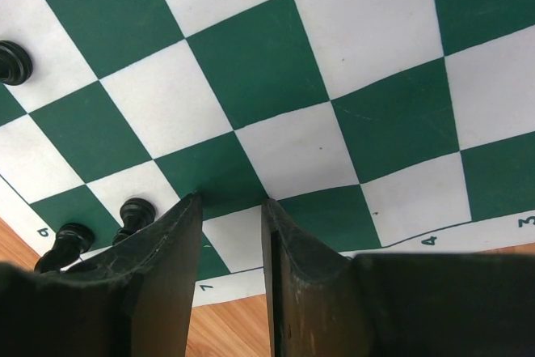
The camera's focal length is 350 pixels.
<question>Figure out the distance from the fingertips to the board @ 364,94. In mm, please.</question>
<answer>70 millimeters</answer>
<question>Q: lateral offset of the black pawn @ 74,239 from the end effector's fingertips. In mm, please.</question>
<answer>75 millimeters left</answer>
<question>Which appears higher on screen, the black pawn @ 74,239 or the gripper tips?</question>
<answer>the gripper tips</answer>
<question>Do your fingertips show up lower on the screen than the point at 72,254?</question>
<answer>no</answer>
